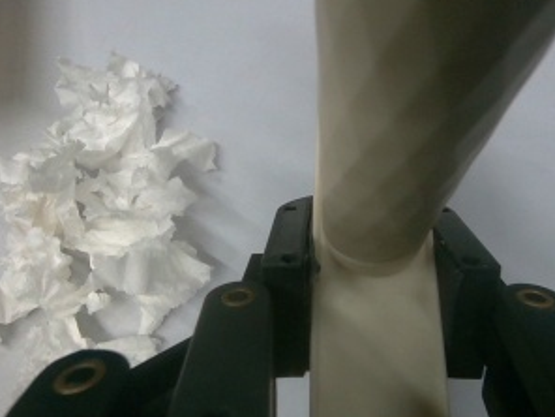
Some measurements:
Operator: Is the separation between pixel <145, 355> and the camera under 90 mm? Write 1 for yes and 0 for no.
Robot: 0
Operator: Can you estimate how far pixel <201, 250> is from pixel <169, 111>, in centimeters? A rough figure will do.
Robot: 9 cm
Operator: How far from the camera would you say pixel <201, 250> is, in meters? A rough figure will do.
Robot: 0.19 m
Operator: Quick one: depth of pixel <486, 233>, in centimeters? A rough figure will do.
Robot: 17 cm
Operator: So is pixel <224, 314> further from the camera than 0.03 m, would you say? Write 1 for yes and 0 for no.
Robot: 1
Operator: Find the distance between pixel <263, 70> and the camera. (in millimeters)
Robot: 234 mm
